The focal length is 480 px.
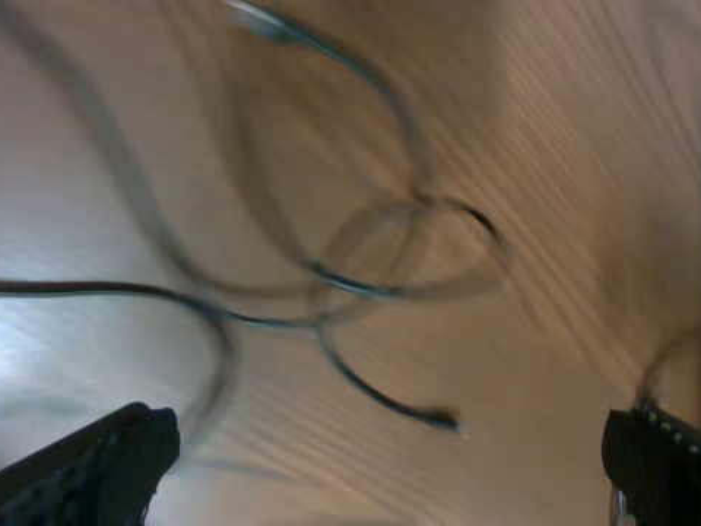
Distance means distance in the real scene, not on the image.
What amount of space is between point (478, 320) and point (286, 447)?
0.16m

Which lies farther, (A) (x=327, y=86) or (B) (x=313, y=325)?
(B) (x=313, y=325)

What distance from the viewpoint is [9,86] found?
8.97 inches

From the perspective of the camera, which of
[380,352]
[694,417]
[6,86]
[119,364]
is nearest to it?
[6,86]

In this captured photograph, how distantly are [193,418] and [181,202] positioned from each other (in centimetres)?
12.6

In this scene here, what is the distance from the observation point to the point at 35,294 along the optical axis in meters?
0.25

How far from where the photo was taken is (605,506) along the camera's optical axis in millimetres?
437

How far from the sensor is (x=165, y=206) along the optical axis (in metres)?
0.26

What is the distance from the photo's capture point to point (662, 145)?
1.234 feet

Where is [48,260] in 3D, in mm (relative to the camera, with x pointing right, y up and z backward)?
(-148, 1, -246)

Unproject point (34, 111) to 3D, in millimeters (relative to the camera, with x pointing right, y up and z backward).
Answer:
(-146, 70, -233)

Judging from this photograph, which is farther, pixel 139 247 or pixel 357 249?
pixel 357 249

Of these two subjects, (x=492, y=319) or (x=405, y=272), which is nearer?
(x=405, y=272)

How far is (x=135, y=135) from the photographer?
24.8 centimetres

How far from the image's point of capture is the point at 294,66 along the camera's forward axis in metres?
0.27

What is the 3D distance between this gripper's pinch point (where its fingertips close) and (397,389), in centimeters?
24.3

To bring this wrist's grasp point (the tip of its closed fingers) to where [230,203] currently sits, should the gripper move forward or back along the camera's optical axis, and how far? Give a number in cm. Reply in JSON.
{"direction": "forward", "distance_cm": 17.5}

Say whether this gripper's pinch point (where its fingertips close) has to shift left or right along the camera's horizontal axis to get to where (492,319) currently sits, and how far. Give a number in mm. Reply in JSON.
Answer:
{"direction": "right", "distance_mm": 99}

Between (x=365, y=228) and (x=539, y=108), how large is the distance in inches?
6.12

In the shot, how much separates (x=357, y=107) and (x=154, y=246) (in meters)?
0.14

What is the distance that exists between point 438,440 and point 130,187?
0.27 metres

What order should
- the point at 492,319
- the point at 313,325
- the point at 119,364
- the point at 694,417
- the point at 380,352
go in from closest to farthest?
1. the point at 119,364
2. the point at 313,325
3. the point at 380,352
4. the point at 492,319
5. the point at 694,417

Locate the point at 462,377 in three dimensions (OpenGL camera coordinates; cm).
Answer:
(8.4, -8.5, -34.8)

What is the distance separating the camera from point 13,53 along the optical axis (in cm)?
22.6

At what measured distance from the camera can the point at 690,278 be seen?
0.42m

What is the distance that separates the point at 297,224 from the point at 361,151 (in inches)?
2.32

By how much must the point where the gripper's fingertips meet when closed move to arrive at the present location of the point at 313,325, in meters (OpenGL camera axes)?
(-0.030, -0.005, -0.205)
